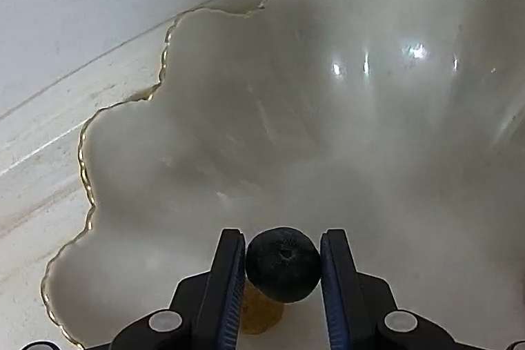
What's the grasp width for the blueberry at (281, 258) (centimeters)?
2.2 centimeters
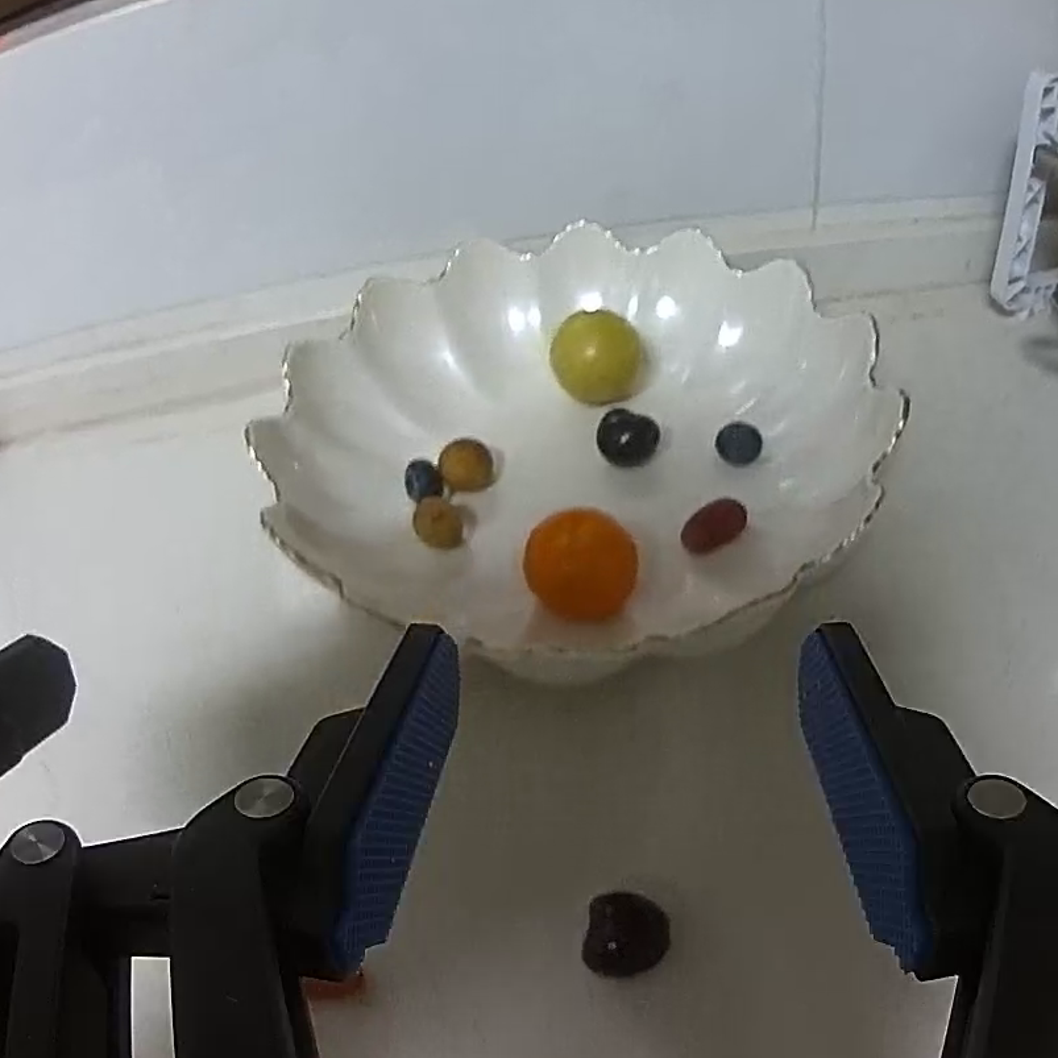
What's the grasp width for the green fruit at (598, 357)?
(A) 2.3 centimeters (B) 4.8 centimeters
(B)
